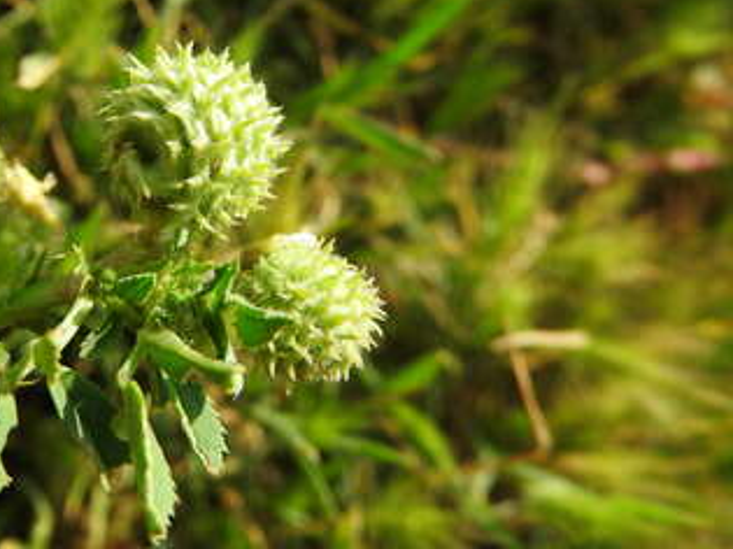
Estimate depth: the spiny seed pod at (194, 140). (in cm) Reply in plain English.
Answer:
The spiny seed pod at (194, 140) sits 10.5 cm from the camera.
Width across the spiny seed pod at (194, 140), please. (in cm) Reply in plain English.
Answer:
The physical width of the spiny seed pod at (194, 140) comes out to 1.2 cm.
